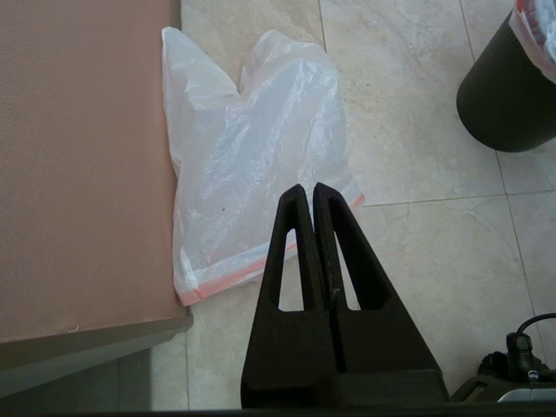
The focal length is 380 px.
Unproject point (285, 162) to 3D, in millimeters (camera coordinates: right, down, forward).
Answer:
(11, -70, 585)

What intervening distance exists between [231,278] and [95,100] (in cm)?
30.5

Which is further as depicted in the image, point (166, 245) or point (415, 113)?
point (415, 113)

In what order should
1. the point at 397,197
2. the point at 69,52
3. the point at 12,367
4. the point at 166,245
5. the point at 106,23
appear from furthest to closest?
the point at 397,197 → the point at 166,245 → the point at 106,23 → the point at 69,52 → the point at 12,367

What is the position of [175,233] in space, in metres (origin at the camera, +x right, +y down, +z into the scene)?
(-0.155, 0.039, 0.574)

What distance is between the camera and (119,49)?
45.3 centimetres

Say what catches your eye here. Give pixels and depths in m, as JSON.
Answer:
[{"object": "new bag", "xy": [249, 156], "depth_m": 0.584}]

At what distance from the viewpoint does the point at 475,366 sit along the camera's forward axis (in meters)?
0.638

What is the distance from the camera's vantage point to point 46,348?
0.274m

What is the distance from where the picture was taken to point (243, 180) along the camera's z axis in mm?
582

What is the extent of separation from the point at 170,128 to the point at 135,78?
0.357ft

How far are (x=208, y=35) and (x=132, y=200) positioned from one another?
51.6cm

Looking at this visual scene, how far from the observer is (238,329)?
0.671m

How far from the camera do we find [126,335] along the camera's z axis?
0.396 metres

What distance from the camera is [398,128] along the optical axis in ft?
2.453

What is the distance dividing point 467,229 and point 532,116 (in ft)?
0.713

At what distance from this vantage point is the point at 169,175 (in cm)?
60.1

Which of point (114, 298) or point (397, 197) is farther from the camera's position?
point (397, 197)
